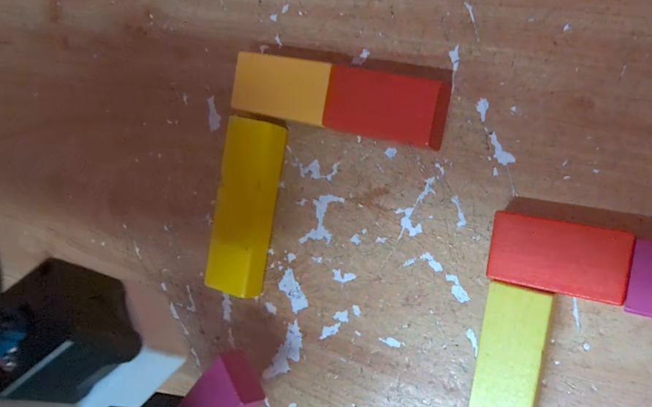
Check: point column 161, row 371 nearer than 300mm to camera?
(A) Yes
(B) No
(A) Yes

distance camera the magenta block at column 214, row 405
(A) 276mm
(B) 554mm
(A) 276mm

Which lies at the greater depth: point column 110, row 111 or point column 410, row 164?
(A) point column 110, row 111
(B) point column 410, row 164
(A) point column 110, row 111

Distance of point column 198, row 96 from the lens?
(A) 181mm
(B) 97mm
(C) 336mm
(D) 52mm
(C) 336mm

Not the pixel distance, the real one: how far is point column 198, row 96 from the magenta block at column 214, row 405?
(A) 171mm
(B) 536mm
(C) 303mm
(A) 171mm

Say how much deeper point column 36, row 225 sits than point column 393, row 104.
(A) 386mm
(B) 177mm
(B) 177mm

